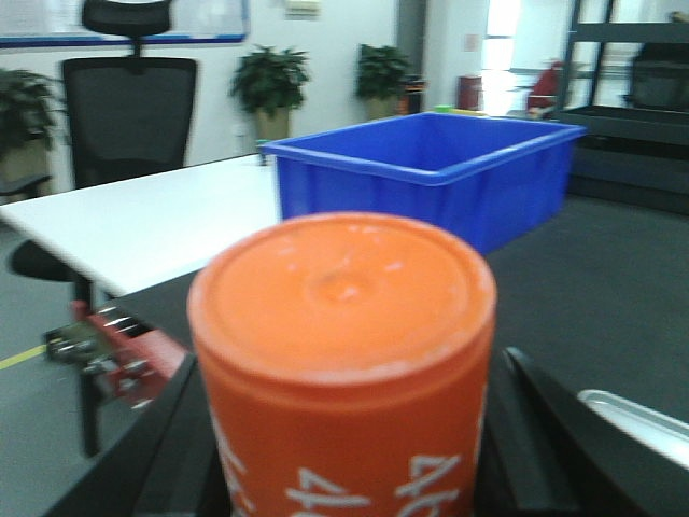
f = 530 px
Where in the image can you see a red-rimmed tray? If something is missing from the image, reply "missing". missing
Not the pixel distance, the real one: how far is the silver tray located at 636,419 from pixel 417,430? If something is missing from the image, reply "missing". Approx. 20.8 in.
